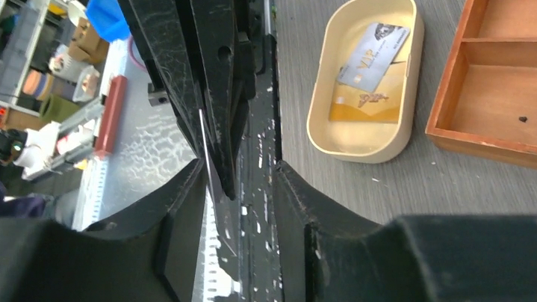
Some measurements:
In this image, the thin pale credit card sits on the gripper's right.
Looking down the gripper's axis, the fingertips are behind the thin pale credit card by 21.0 centimetres.
